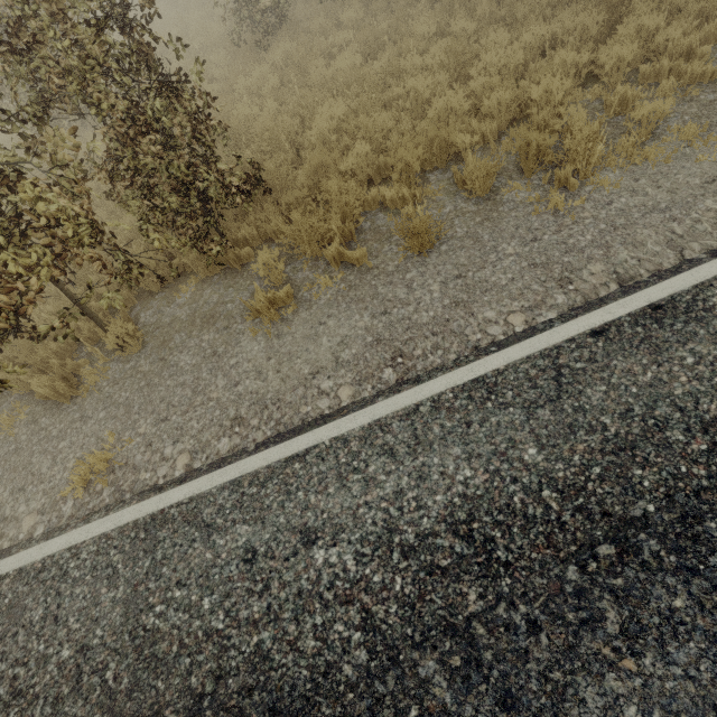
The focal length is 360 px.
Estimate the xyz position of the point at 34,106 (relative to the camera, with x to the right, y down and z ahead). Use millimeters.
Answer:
(-3168, -2457, 3502)

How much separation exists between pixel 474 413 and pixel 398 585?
1517 millimetres

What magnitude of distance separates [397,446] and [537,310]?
2.07 m

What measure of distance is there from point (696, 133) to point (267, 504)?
21.4 feet

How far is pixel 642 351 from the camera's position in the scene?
3121mm

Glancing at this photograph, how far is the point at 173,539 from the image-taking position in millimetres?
3391

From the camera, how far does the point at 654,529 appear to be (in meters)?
2.44

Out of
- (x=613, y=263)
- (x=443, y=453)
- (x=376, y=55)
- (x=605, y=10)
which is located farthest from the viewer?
(x=376, y=55)

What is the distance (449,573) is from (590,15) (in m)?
8.53

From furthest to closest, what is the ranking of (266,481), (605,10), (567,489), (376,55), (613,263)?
(376,55) > (605,10) > (613,263) > (266,481) > (567,489)

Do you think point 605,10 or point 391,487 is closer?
point 391,487

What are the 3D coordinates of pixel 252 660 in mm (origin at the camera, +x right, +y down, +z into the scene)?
(-790, 2252, 2674)

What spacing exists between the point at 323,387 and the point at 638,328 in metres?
3.09

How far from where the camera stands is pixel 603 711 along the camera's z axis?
81.1 inches

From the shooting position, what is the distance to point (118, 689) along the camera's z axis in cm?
282

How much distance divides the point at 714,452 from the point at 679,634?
1249 mm

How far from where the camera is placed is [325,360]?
423cm

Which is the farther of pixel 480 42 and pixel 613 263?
pixel 480 42

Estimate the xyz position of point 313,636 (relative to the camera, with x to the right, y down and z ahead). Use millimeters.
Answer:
(-335, 2057, 2648)

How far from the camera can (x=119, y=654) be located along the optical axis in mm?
2955

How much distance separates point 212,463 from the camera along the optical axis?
3.85m

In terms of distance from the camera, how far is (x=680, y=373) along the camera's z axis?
115 inches

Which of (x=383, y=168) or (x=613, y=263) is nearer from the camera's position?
(x=613, y=263)
